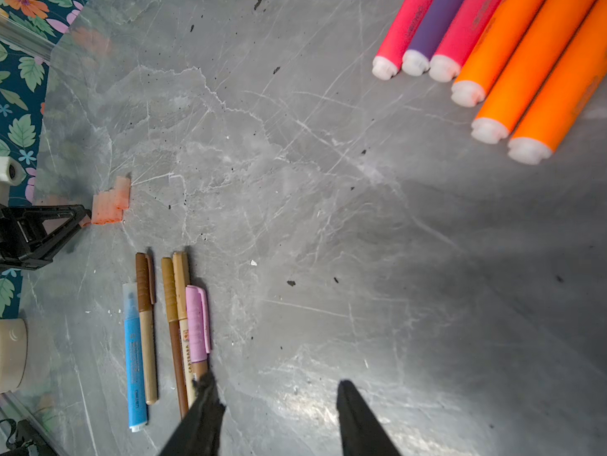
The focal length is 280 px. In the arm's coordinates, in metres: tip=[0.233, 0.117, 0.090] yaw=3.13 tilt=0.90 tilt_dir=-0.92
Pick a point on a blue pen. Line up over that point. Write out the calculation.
Blue pen: pixel (133, 352)
Going straight down, the gripper lands at: (362, 358)
Gap right in the picture ≈ -0.229 m
Gap up in the picture ≈ -0.020 m, after correcting for the viewing angle (in raw pixels, the point is above the landing spot)
Picture right, in the arm's axes = (cos(yaw), sin(yaw)) = (cos(3.13), sin(3.13)) = (-1.000, 0.012)
Picture up, in the arm's axes = (-sin(yaw), cos(yaw)) = (-0.012, -1.000)
Move = gap right * picture right + gap up * picture up = -0.229 * (-1.000, 0.012) + (-0.020) * (-0.012, -1.000) = (0.229, 0.017) m
Target = tip + move = (0.233, 0.117) + (0.229, 0.017) = (0.462, 0.134) m
Length of the move = sqrt(0.229^2 + 0.017^2) = 0.230 m
Already lined up (within 0.02 m)? 0.230 >= 0.02, so no
